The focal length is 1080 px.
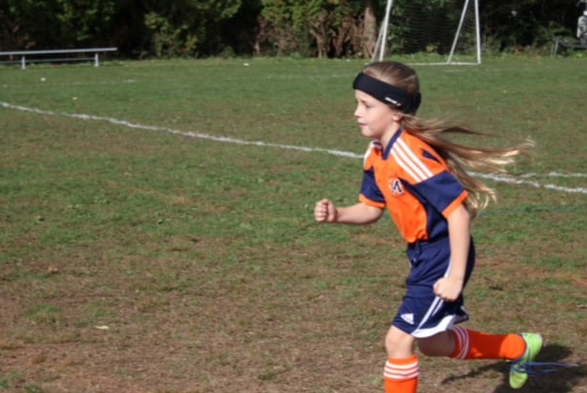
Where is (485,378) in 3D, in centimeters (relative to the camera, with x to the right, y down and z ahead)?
(93, 88, 526)

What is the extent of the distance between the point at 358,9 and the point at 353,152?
1073 inches

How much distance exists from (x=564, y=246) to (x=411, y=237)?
383 centimetres

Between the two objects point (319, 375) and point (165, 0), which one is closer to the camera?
point (319, 375)

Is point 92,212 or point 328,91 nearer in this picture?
point 92,212

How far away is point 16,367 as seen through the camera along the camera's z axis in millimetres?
5259

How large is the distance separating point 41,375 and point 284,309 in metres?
1.60

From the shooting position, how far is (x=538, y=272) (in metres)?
7.13

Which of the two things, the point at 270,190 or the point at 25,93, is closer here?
the point at 270,190

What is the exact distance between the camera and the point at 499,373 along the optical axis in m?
5.34

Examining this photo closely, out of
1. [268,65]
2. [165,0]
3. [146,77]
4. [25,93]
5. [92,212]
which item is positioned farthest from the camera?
[165,0]

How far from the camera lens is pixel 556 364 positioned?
5023mm

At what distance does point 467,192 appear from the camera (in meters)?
4.22

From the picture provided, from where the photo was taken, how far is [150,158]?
1202cm

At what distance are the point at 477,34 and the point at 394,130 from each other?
27730 mm

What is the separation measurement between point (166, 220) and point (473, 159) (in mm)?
4663

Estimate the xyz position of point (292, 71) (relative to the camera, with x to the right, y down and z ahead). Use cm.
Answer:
(-4, -318, 2744)

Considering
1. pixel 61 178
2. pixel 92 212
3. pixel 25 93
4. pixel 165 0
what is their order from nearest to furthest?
pixel 92 212 → pixel 61 178 → pixel 25 93 → pixel 165 0

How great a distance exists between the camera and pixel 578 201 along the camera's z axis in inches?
372

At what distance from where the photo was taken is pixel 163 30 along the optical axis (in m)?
37.1

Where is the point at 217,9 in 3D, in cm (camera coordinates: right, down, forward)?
(-263, -651, 3740)

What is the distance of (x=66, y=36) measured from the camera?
3578 centimetres

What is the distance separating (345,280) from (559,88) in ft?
48.9
